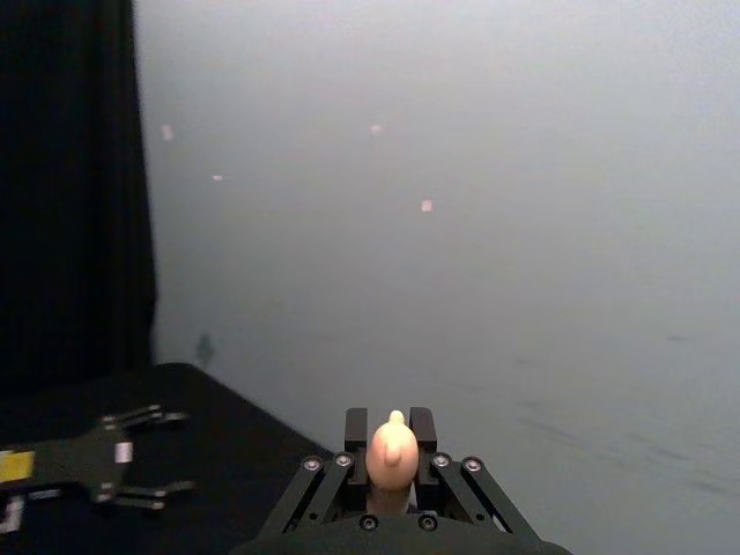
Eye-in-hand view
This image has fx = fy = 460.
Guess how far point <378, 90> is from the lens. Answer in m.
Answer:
0.524 m
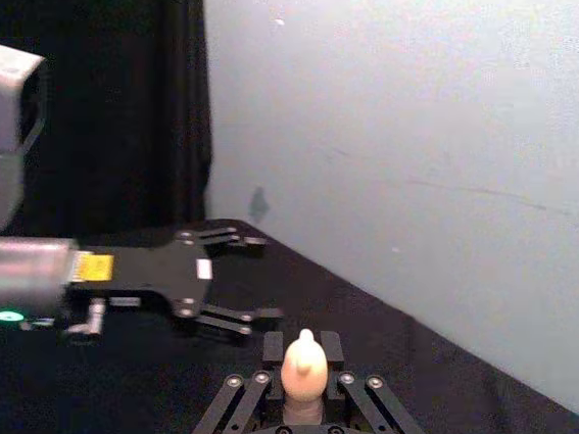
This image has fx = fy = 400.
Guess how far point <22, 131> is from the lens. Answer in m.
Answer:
0.198 m
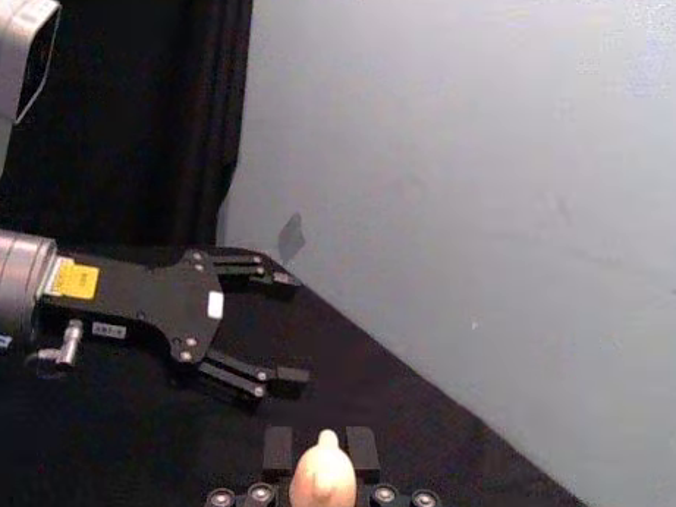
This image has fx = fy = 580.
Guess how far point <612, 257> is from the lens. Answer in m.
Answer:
0.442 m
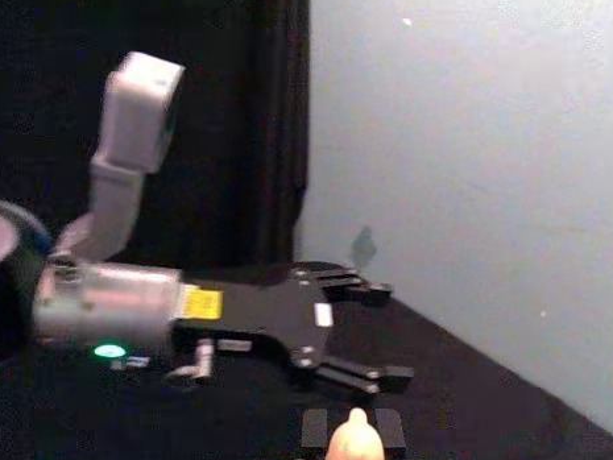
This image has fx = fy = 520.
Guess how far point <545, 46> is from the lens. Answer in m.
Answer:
0.507 m
